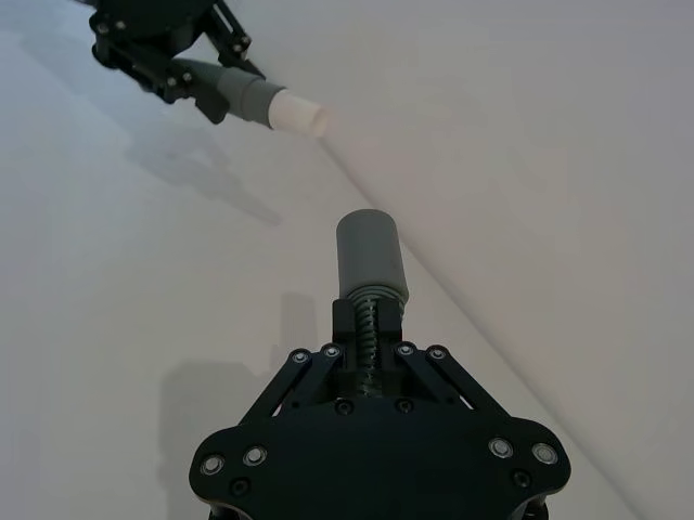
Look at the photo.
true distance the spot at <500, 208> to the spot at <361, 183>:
162 millimeters
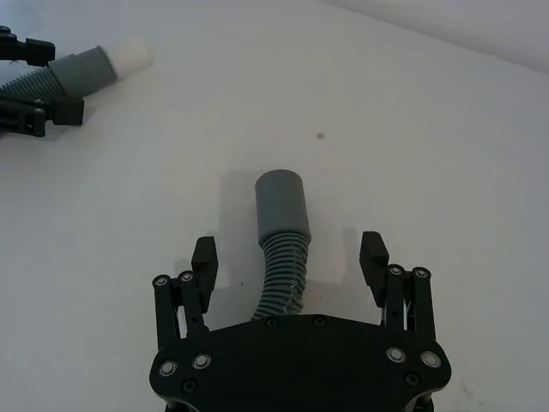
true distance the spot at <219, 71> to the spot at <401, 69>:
138 millimeters
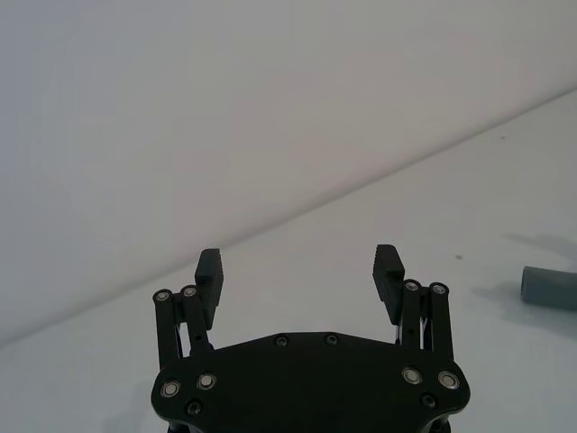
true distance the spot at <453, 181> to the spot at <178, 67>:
347 millimeters
